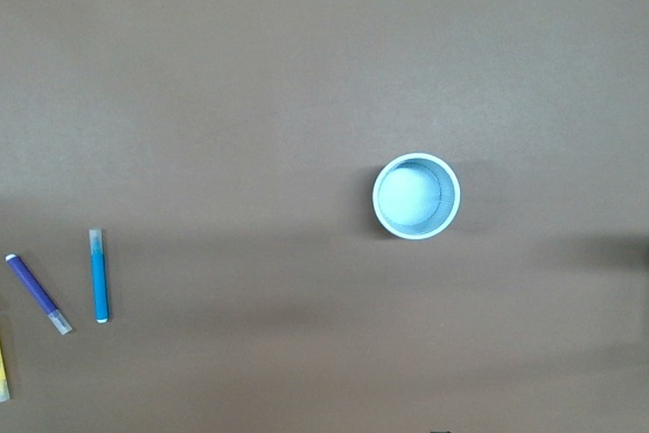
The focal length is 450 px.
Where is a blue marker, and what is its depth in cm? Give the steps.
Pixel: (98, 276)
Edge pixels: (95, 229), (103, 323)
Size in the image = sqrt((103 - 95)^2 + (323 - 229)^2) = 94 px
Actual size ≈ 13.1 cm
Depth = focal length * actual size / size in the image = 450 * 13.1 / 94 = 62.7 cm
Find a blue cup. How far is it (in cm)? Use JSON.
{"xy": [417, 196], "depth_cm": 56.1}
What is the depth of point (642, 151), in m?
0.529
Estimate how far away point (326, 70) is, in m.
0.540
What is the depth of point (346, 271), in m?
0.593
